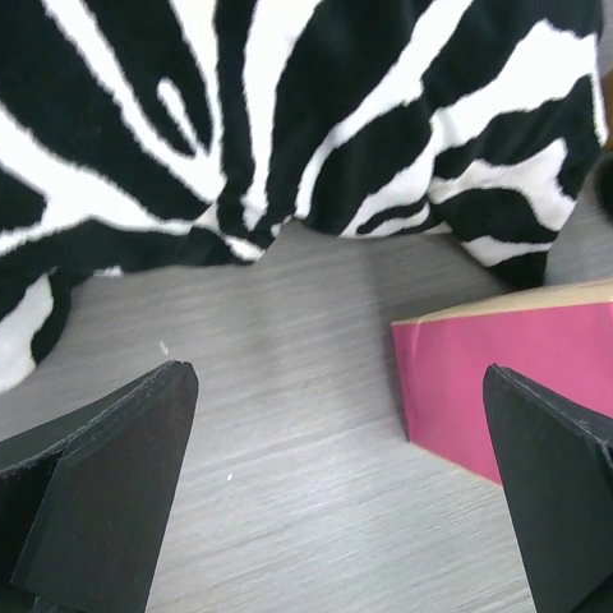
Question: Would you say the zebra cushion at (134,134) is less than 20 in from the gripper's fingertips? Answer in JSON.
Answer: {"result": true}

